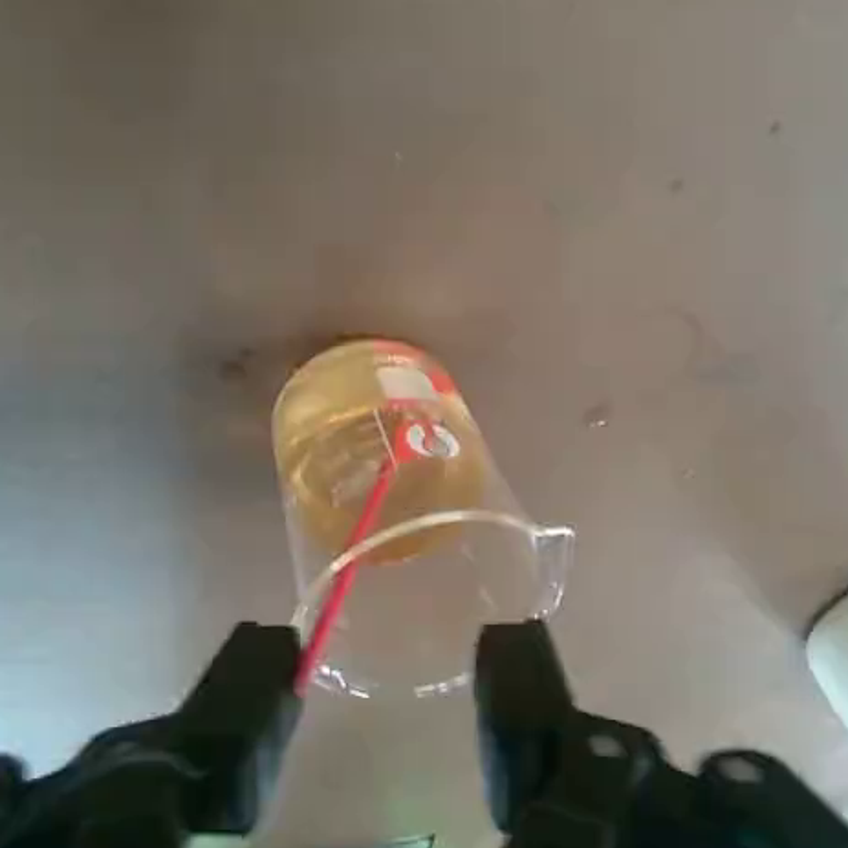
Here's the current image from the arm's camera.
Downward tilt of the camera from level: 50 deg
